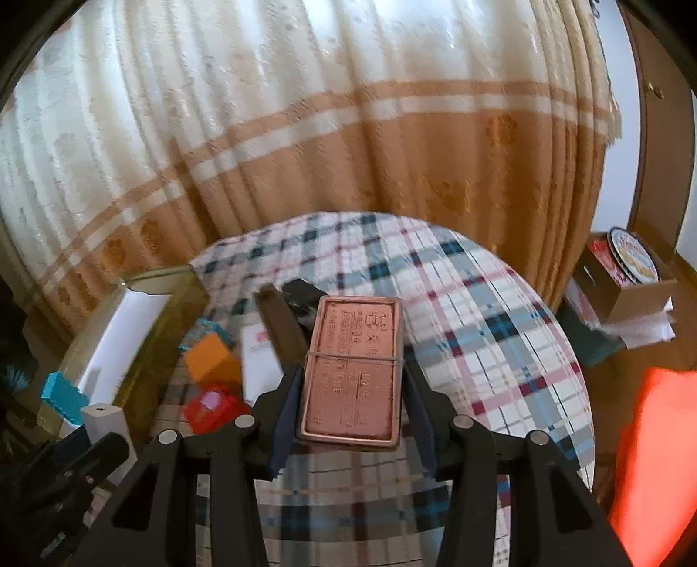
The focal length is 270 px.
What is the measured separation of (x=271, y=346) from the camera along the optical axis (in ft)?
0.65

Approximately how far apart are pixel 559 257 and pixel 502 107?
38.8 cm

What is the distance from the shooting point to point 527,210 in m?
0.48

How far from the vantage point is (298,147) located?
14.74 inches

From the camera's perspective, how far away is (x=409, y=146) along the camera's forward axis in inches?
17.73

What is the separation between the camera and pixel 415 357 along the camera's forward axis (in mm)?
190

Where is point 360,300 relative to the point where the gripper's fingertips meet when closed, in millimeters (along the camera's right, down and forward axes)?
(3, -36, 3)

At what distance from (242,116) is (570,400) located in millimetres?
517

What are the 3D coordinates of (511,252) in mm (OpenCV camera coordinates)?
(413, -123, 595)

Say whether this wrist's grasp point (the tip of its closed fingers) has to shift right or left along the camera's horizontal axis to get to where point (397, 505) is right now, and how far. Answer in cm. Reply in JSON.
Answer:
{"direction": "right", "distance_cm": 2.5}

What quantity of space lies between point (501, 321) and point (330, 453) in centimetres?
15.8

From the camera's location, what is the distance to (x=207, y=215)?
18.24 inches

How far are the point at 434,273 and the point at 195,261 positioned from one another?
0.38 m

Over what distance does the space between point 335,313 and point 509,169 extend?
588 mm

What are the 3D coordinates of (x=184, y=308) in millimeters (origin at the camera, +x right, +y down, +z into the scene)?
(-195, 9, 267)

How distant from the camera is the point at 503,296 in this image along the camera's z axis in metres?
0.20

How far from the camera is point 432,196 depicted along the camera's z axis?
0.53 metres

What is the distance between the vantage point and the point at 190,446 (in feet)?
0.21

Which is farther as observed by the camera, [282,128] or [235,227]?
[235,227]

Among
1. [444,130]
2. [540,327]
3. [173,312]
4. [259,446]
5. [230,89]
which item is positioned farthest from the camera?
[444,130]

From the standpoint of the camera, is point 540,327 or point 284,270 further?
point 284,270

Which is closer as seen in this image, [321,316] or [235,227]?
[321,316]

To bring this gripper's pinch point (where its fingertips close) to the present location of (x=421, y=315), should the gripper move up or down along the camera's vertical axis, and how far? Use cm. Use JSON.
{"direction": "up", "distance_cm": 2.4}

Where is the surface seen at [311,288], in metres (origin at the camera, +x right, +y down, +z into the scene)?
(-0.032, -0.010, 0.215)

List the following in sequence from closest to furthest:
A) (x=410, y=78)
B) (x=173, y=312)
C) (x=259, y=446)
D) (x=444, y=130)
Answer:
(x=259, y=446)
(x=173, y=312)
(x=410, y=78)
(x=444, y=130)

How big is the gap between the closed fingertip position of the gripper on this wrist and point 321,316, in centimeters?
3.3

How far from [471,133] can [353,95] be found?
23.1 centimetres
